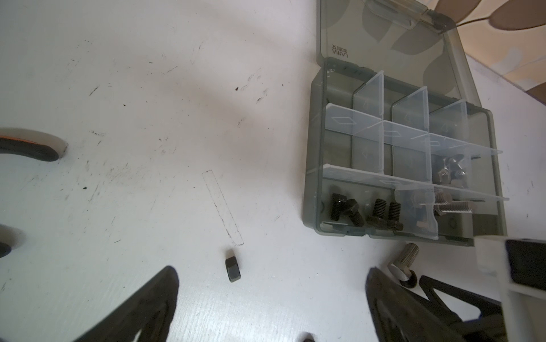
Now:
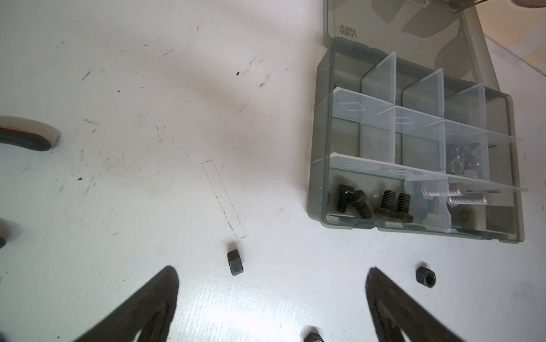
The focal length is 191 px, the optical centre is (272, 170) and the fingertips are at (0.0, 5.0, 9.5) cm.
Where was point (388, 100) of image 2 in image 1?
[376, 115]
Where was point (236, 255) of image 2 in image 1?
[234, 262]
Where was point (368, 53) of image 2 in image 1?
[358, 71]
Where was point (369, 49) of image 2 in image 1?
[358, 68]
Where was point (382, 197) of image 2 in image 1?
[374, 206]
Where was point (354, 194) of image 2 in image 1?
[346, 203]
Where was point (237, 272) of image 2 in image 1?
[235, 278]
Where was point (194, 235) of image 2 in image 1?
[193, 242]
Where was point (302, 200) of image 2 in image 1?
[297, 208]
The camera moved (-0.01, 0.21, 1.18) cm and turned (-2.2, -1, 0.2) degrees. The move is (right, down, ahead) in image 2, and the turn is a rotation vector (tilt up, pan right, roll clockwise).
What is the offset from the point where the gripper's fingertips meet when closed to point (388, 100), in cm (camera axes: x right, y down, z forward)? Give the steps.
Same point in image 1: (376, 115)
Lens distortion: small
Corrected for the turn = (376, 115) rotated by (2.2, 1, -0.2) degrees = (381, 106)
Disparity in x = 381 - 388 = -7 px, too small to triangulate
Depth by eye ≈ 22.2 cm
Right of the camera ≈ 13.5 cm
Down from the camera ≈ -7.6 cm
Offset = (right, down, depth) - fingertips = (13.5, -7.6, 22.2) - (0.0, 5.0, 9.5) = (13.5, -12.6, 12.7) cm
If I closed now, would that point be between the fingertips? no
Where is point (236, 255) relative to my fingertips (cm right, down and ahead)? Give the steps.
Same point in image 1: (234, 262)
Lens distortion: small
Corrected for the turn = (234, 262) rotated by (2.2, 1, -0.2) degrees = (238, 253)
Disparity in x = 238 - 236 = 2 px, too small to triangulate
Depth by eye ≈ 19.7 cm
Right of the camera ≈ -3.7 cm
Down from the camera ≈ 8.2 cm
Offset = (right, down, depth) - fingertips = (-3.7, 8.2, 19.7) - (0.0, 5.0, 9.5) = (-3.7, 3.2, 10.2) cm
If I closed now, would that point be between the fingertips? no
